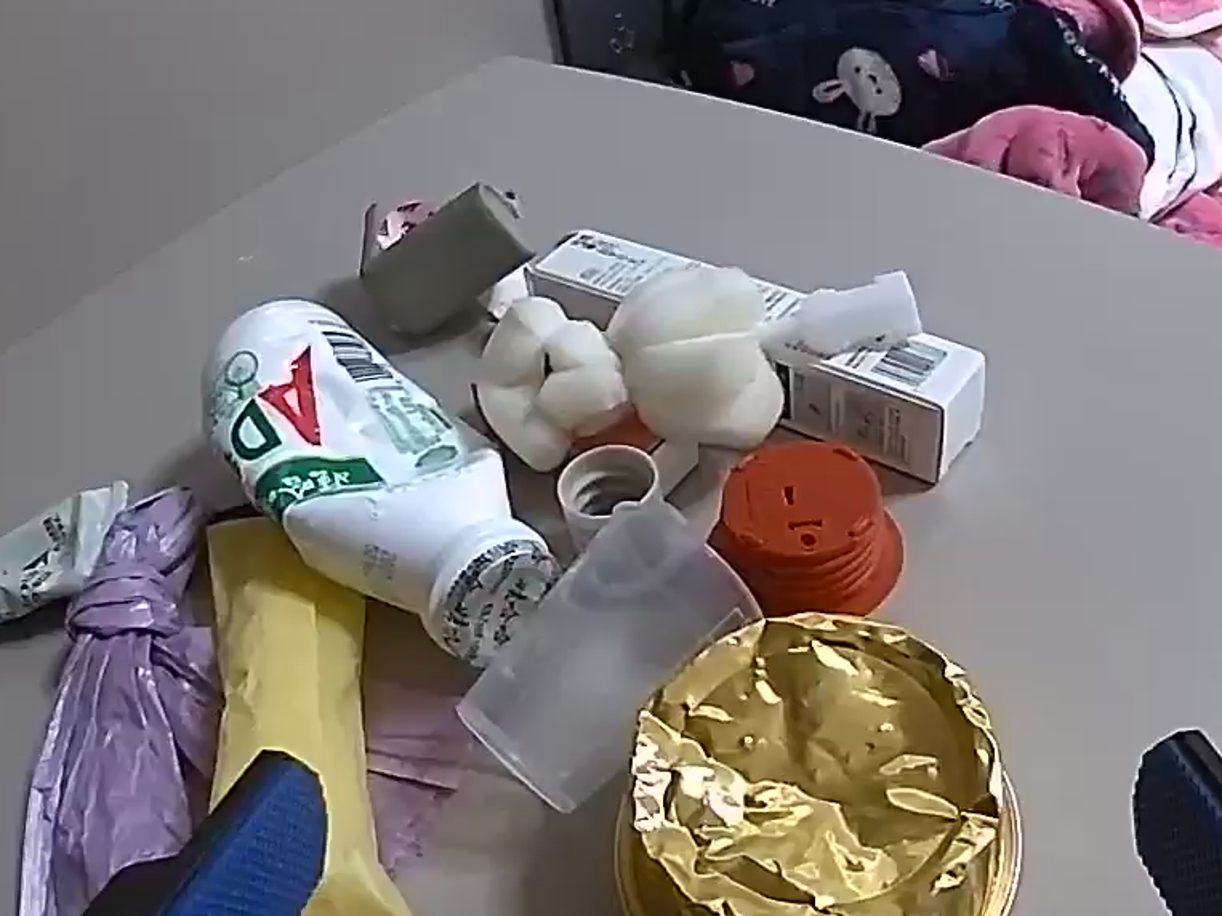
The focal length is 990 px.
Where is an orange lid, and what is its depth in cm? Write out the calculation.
Pixel: (806, 529)
Endpoints: (715, 527), (899, 527)
Size in pixels = 899 − 715 = 184 px
Physical size ≈ 4.1 cm
Distance = focal length × physical size ÷ size in pixels = 990 × 4.1 ÷ 184 = 22.1 cm
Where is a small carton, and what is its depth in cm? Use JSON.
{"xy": [854, 361], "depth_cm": 25.2}
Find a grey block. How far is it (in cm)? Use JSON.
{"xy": [446, 265], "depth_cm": 30.4}
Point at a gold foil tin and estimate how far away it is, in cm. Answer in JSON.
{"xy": [822, 825], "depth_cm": 16.1}
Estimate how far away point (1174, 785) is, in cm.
9.6
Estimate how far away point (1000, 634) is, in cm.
22.1
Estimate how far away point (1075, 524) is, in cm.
24.2
